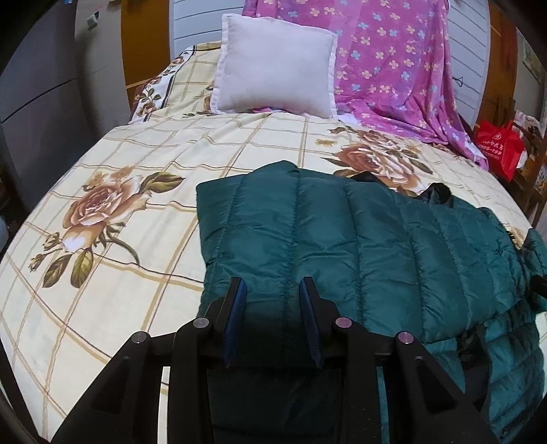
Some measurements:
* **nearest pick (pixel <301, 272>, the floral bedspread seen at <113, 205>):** pixel <301, 272>
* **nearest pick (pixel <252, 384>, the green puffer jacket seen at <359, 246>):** pixel <252, 384>
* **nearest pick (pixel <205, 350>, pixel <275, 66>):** pixel <205, 350>
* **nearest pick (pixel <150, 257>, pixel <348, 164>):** pixel <150, 257>
